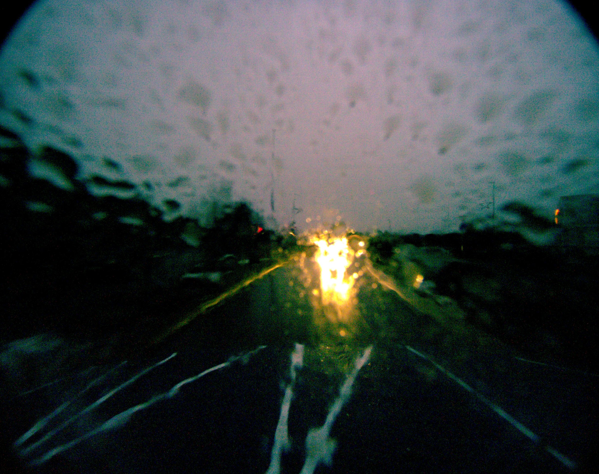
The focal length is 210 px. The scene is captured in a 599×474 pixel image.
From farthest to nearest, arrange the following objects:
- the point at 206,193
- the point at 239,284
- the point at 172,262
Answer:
the point at 172,262 > the point at 206,193 > the point at 239,284

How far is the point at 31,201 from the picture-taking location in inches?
602

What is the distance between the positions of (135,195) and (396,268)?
40.9 metres

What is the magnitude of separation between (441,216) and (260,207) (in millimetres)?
21990

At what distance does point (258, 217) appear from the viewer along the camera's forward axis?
28880 mm

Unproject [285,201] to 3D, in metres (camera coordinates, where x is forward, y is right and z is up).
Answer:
(28.40, -2.04, 5.06)

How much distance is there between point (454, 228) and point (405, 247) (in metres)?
10.5

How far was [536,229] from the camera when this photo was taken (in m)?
42.8

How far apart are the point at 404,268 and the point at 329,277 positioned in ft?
12.1

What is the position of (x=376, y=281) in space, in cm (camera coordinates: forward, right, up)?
(798, 288, -159)

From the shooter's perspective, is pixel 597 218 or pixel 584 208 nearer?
pixel 597 218

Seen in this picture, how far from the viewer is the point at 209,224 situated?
36.8ft

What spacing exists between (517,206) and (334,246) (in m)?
64.8

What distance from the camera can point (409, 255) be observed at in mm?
33811

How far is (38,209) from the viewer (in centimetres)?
1589

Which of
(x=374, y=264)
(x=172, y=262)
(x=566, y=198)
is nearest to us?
(x=374, y=264)

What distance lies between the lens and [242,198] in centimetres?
3061

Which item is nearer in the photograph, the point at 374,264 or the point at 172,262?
the point at 374,264

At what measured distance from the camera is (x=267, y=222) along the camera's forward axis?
31.4 meters

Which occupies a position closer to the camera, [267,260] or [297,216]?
[267,260]

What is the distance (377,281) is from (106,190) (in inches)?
1678

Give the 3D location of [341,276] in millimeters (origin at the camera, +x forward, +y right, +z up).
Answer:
(8959, 1727, -1589)

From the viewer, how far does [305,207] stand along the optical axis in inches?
1158
